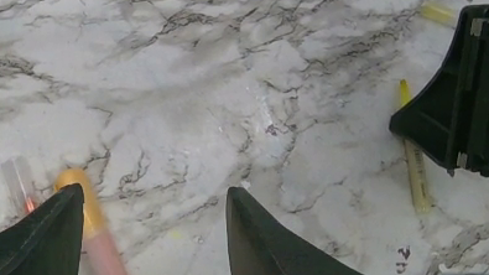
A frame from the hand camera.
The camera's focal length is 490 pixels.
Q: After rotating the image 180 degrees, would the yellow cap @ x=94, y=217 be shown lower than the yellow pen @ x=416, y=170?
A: No
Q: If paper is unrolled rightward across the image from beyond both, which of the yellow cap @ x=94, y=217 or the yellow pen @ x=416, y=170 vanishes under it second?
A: The yellow pen
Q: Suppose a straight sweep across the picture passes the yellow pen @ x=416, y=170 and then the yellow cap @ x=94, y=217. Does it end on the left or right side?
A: Left
